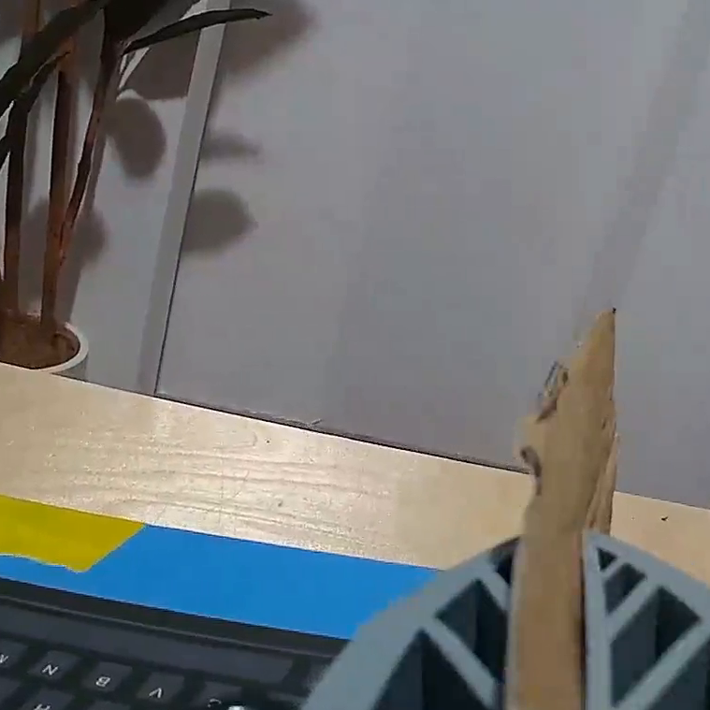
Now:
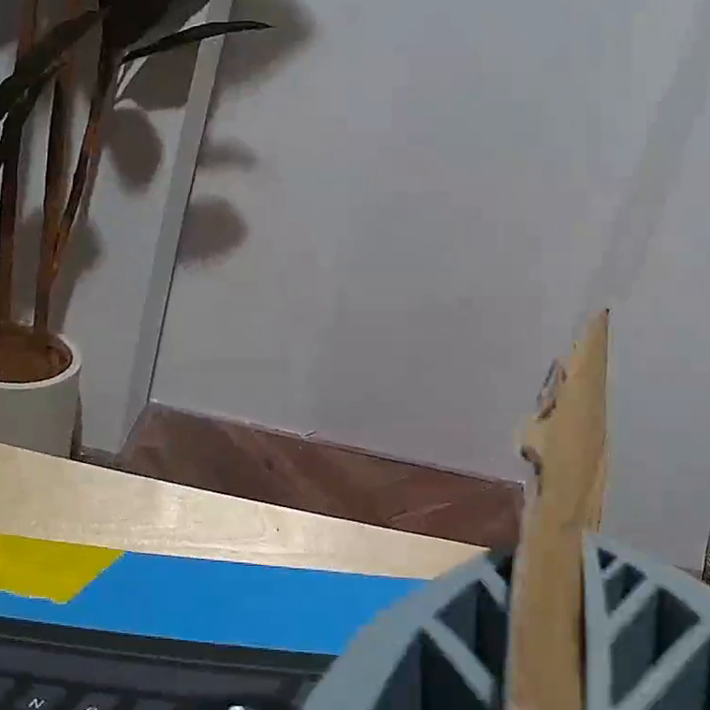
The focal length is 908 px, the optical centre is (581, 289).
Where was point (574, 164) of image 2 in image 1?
[572, 149]
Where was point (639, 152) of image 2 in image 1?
[635, 136]
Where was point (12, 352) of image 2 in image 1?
[20, 341]
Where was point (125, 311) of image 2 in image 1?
[132, 300]
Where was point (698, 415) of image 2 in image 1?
[699, 396]
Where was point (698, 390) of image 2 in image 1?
[698, 370]
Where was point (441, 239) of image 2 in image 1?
[441, 225]
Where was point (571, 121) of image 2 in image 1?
[567, 106]
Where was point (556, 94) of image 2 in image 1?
[552, 79]
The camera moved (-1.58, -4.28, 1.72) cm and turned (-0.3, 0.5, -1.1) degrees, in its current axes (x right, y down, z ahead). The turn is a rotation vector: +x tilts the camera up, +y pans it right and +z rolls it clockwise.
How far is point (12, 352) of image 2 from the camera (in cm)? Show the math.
Match in image 1: (20, 341)
Lens distortion: too large to triangulate
Estimated depth ≈ 137.4 cm
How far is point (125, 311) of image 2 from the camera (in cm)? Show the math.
Match in image 1: (132, 300)
Lens distortion: too large to triangulate
Estimated depth ≈ 152.0 cm
